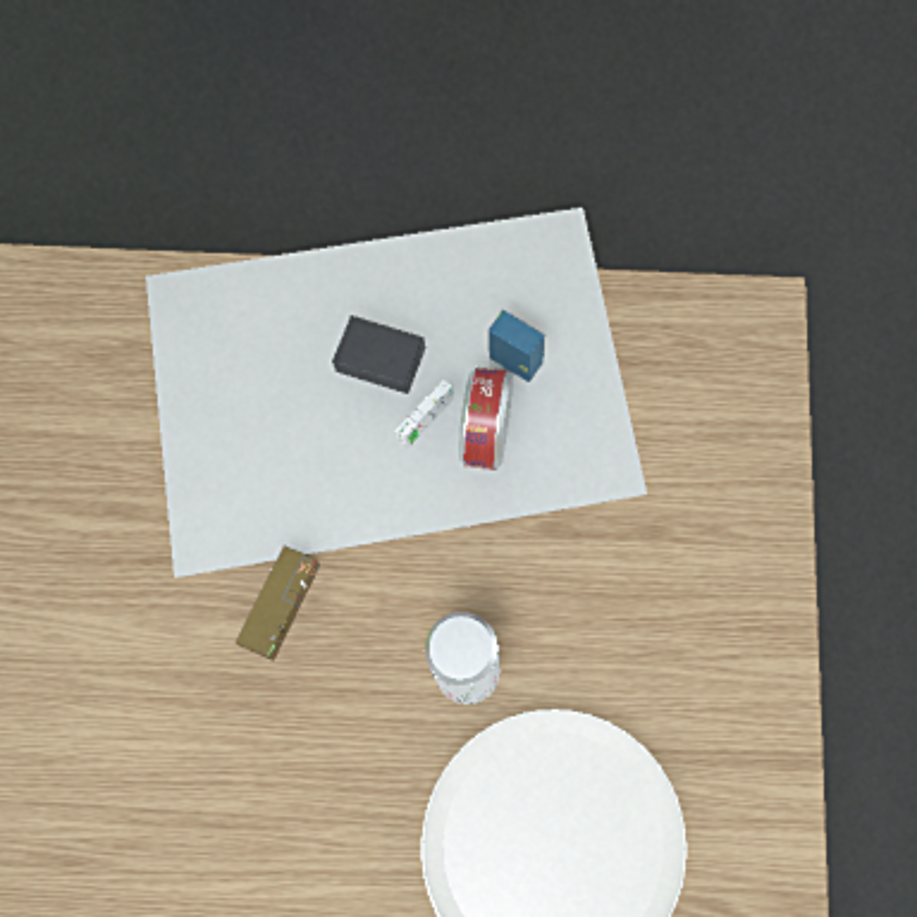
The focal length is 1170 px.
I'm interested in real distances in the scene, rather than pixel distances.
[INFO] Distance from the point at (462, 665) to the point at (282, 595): 200 mm
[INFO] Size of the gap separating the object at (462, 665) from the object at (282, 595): 125 mm
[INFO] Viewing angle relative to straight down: 18 degrees
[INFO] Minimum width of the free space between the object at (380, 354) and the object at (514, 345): 58 mm
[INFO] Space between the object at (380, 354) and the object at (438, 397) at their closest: 24 mm
